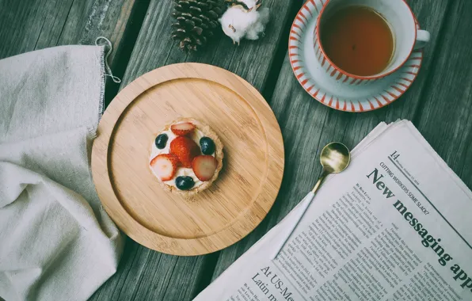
Range to the wooden plate rim? (Unit: cm)
Answer: 53.6 cm.
Tell me the distance from the viewpoint to the round bamboo serving board. (Unit: cm)
Answer: 54.8 cm.
How far does the small fruit tart located at (186, 157) sit from the tart crust located at (217, 157)? (Unit: cm)
Answer: 3.3 cm.
what depth is the surface at (430, 165) at
(Unit: cm)
Answer: 53.4 cm.
camera to the tart crust distance pls
(Unit: cm)
Answer: 53.9 cm.
